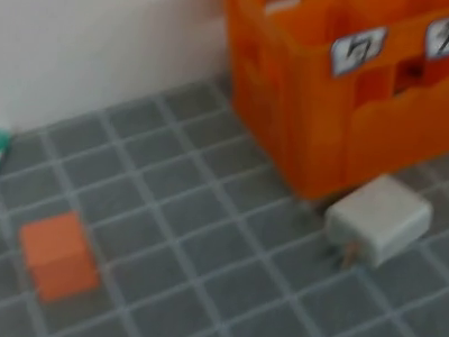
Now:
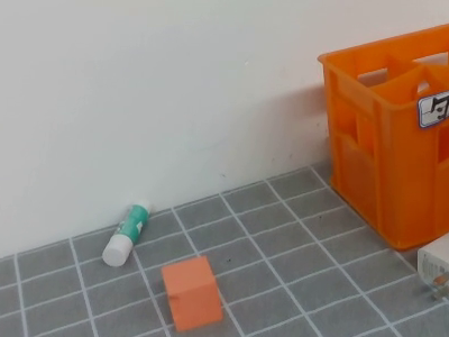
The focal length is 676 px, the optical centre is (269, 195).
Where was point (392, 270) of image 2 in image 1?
[297, 224]
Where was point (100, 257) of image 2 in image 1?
out of view
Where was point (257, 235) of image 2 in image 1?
[144, 170]
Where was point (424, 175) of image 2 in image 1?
[339, 121]
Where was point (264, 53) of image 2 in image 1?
out of view
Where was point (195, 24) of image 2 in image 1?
out of view
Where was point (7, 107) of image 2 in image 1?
out of view
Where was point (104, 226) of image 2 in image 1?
out of view
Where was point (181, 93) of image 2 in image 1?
out of view
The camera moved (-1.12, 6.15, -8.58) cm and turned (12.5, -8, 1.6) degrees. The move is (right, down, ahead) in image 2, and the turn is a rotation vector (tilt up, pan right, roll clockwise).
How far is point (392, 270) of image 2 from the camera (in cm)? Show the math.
In image 1: (297, 224)
Lens distortion: small
Without the rotation = (297, 224) rotated by (-12.5, 8, -1.6) degrees = (399, 375)
Shift in y = 375 - 270 = 105 px
Pixels from centre = 375 - 195 = 180 px
Depth = (focal length × move down - pixels from centre × move ahead) / shift = (676 × 6.15 - 180 × (-8.58)) / 105 = (4157.4 - (-1544.4)) / 105 = 5701.8 / 105 = 54.3 cm
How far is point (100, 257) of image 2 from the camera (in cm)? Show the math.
In image 1: out of view, so can't triangulate
Estimated depth ≈ 60.9 cm
